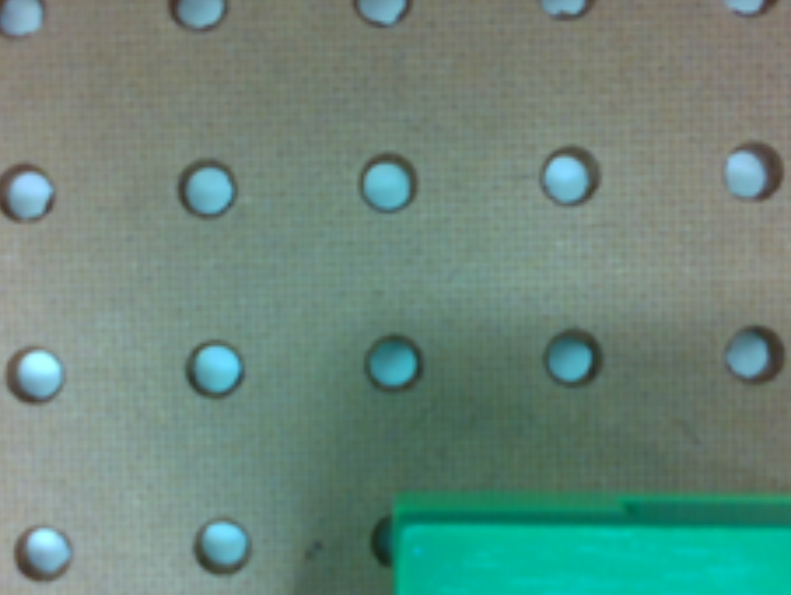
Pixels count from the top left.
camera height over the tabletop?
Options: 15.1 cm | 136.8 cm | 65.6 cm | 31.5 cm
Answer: 15.1 cm
